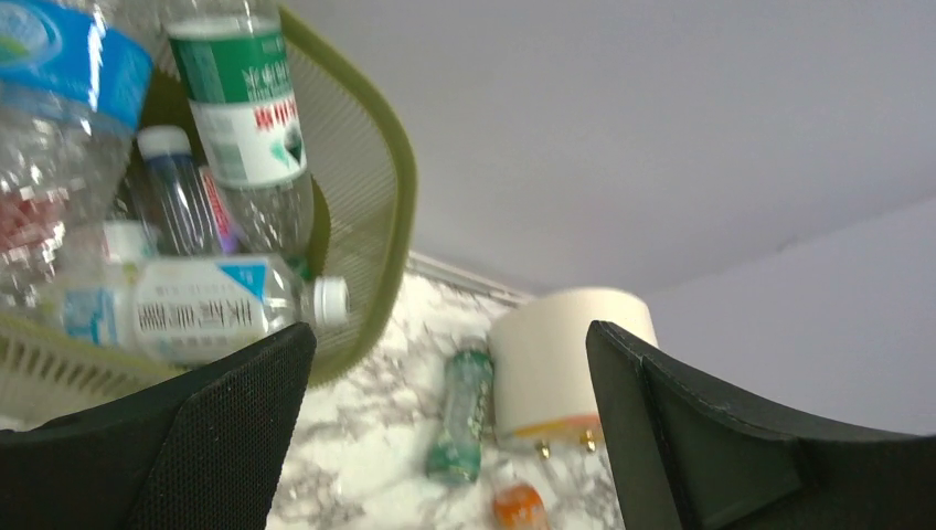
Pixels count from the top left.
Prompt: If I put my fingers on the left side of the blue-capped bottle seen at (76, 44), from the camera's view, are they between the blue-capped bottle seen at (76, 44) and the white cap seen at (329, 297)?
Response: no

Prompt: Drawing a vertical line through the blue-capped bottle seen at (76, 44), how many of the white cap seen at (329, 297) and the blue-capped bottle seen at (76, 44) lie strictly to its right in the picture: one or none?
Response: one

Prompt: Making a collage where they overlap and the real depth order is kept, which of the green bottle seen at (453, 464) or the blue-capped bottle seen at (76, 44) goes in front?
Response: the blue-capped bottle

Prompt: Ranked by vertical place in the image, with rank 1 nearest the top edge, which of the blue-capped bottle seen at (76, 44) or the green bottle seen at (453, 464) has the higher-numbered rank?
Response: the green bottle

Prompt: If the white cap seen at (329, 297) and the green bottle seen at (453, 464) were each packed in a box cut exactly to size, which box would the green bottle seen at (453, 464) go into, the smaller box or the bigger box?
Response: the bigger box

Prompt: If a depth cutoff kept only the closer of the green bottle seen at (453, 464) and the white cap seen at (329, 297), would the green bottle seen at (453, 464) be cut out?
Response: yes

